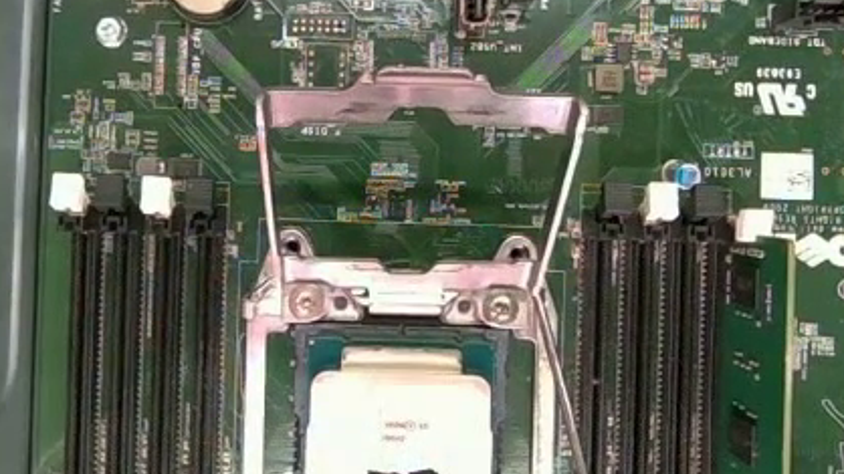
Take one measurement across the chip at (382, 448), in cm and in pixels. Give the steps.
Actual size: about 4.5 cm
Endpoints: (303, 448), (493, 448)
Apparent size = 493 - 303 = 190 px
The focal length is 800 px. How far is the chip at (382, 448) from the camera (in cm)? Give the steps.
Depth = focal length * actual size / apparent size = 800 * 4.5 / 190 = 18.9 cm
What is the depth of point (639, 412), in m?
0.192
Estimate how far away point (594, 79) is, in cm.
19.7
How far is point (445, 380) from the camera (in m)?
0.188
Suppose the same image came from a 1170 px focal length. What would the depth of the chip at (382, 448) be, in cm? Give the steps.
Depth = focal length * actual size / apparent size = 1170 * 4.5 / 190 = 27.7 cm
